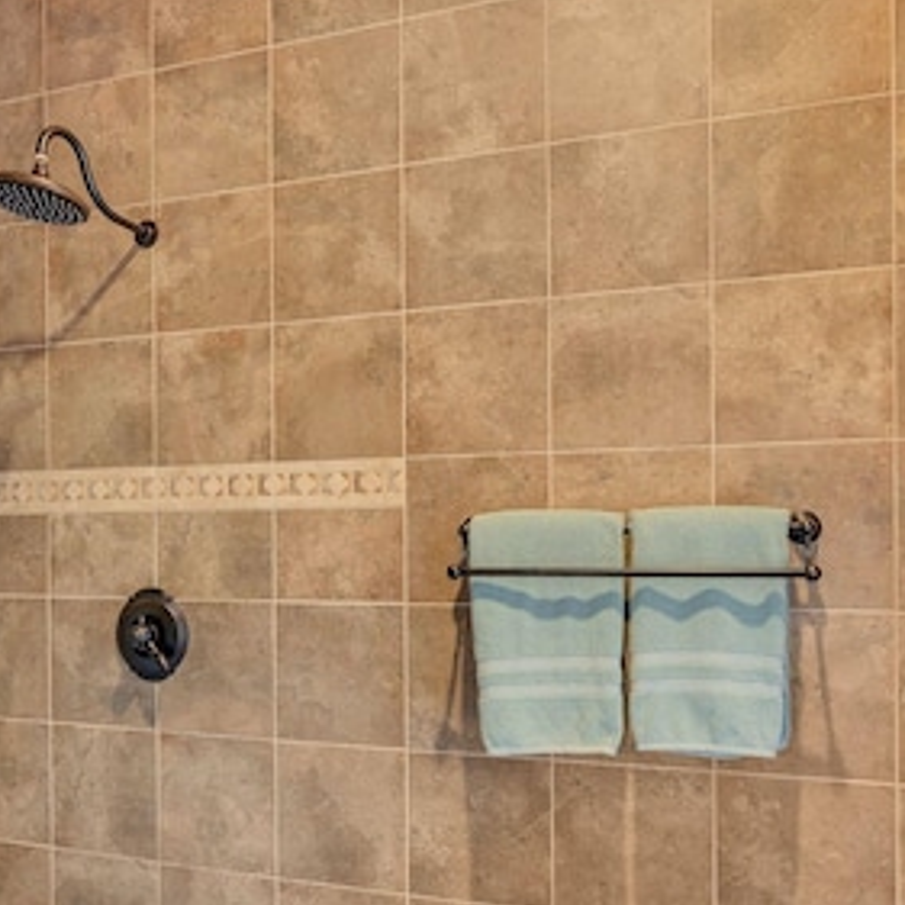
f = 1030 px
Quick one: is the folded towel located at (710,632) under 0.52ft wide?
1. Yes
2. No
2.
What length does the folded towel located at (710,632) have?
1. 0.8ft
2. 1.2ft
2.
Depth estimate for the folded towel located at (710,632), please.
1. 10.3ft
2. 5.2ft
3. 7.4ft
4. 3.7ft
2.
